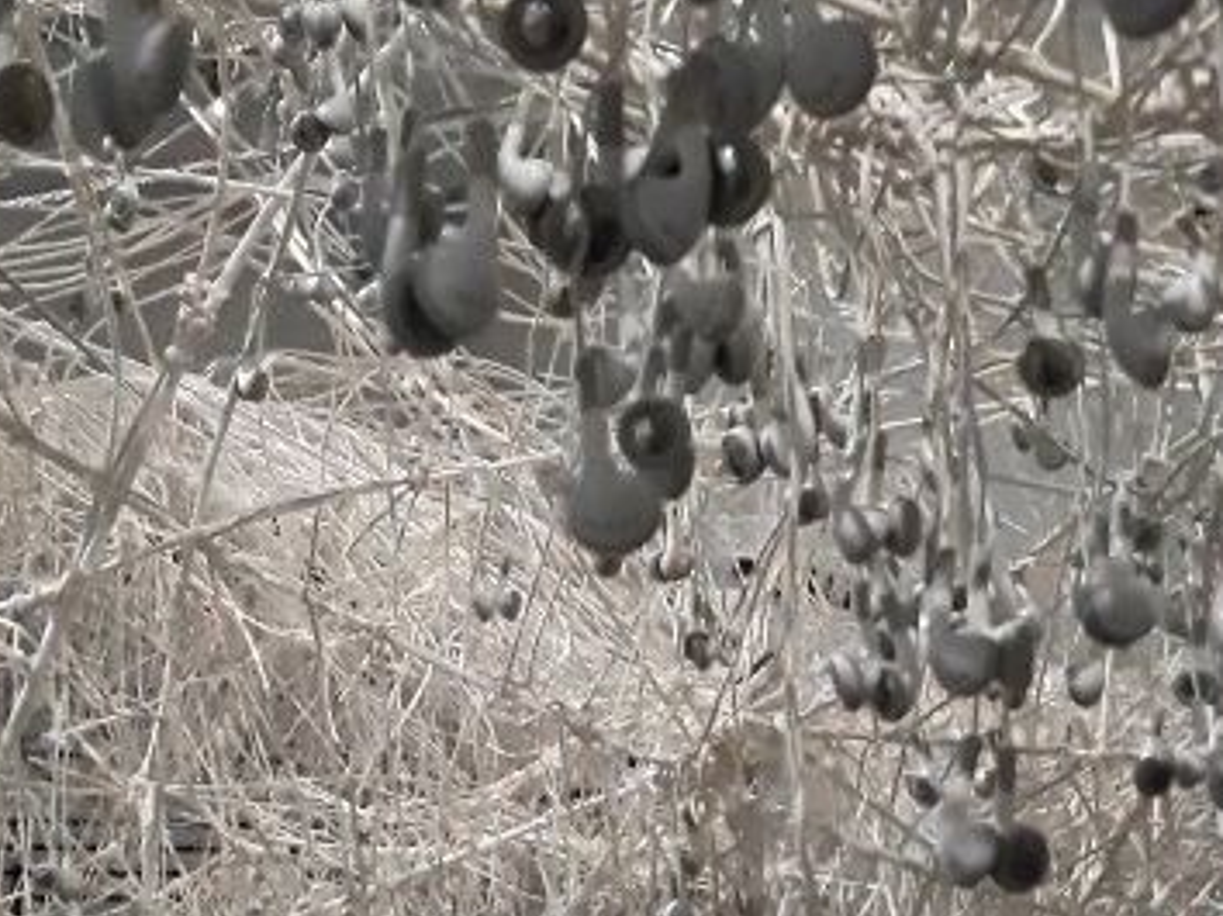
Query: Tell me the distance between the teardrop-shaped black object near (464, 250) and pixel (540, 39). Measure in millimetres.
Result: 39
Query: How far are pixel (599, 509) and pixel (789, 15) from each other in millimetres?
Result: 91
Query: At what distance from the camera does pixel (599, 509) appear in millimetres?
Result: 935
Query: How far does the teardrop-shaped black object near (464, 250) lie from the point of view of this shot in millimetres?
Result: 895
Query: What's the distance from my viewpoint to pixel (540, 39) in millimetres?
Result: 904
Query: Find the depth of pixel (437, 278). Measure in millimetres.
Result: 893
